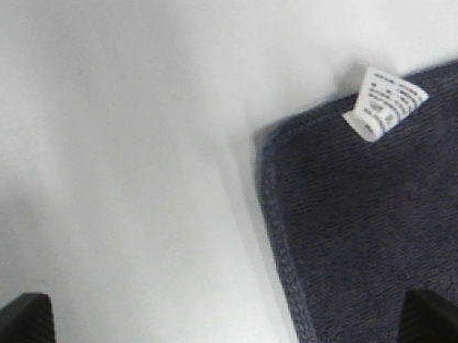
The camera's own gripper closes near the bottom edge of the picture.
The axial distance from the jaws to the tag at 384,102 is 3 inches.
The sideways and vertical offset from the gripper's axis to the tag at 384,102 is 2 inches right and 1 inch up.
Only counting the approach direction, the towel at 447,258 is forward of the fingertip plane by 3 inches.
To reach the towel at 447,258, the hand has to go right.
